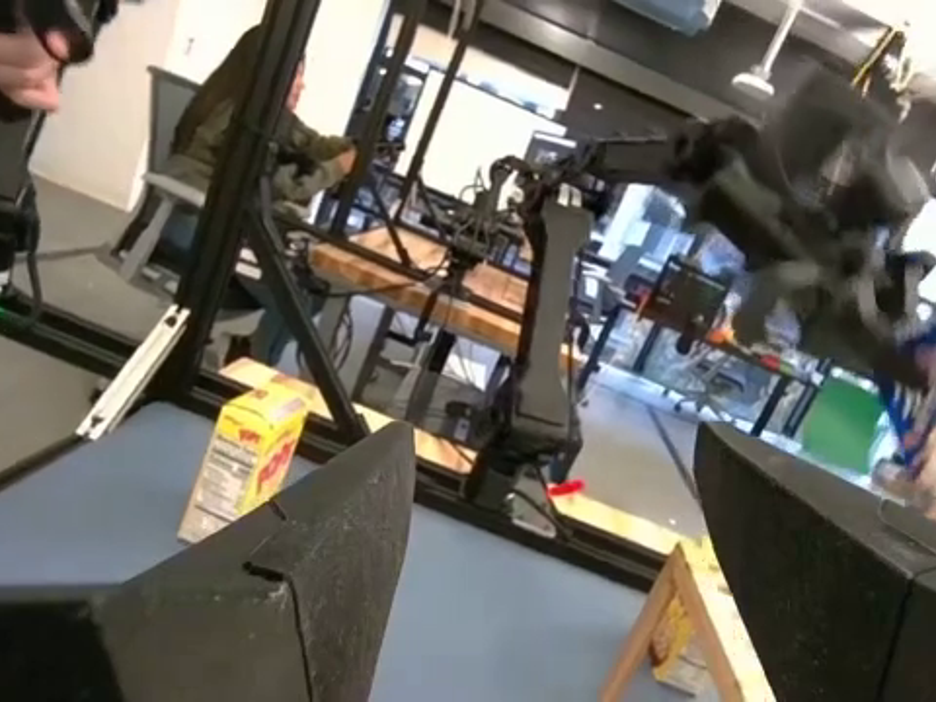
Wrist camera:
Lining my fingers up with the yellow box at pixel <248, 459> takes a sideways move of 20.6 cm left.
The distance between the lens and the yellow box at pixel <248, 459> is 47.3 cm.
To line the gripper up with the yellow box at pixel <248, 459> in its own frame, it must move 18.9 cm down.
